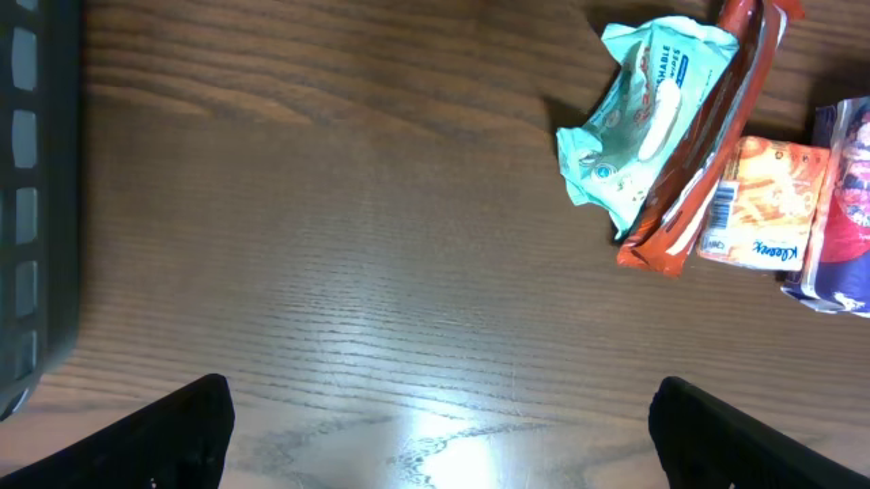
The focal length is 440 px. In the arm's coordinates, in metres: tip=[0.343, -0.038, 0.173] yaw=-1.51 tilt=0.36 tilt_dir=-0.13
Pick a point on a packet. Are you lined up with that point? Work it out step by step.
Packet: pixel (763, 205)
Spot straight below the gripper: (415, 269)
Error right in the image ≈ 0.198 m
Error up in the image ≈ 0.041 m
Image right, in the arm's axes = (cos(yaw), sin(yaw)) = (cos(-1.51), sin(-1.51)) = (0.061, -0.998)
Image up, in the arm's axes = (-sin(yaw), cos(yaw)) = (0.998, 0.061)
Move = error right * image right + error up * image up = 0.198 * (0.061, -0.998) + 0.041 * (0.998, 0.061) = (0.053, -0.195) m
Goal = tip + move = (0.343, -0.038) + (0.053, -0.195) = (0.396, -0.233) m
Length of the move = sqrt(0.053^2 + (-0.195)^2) = 0.202 m
Lined up (within 0.02 m)? 0.202 >= 0.02, so no
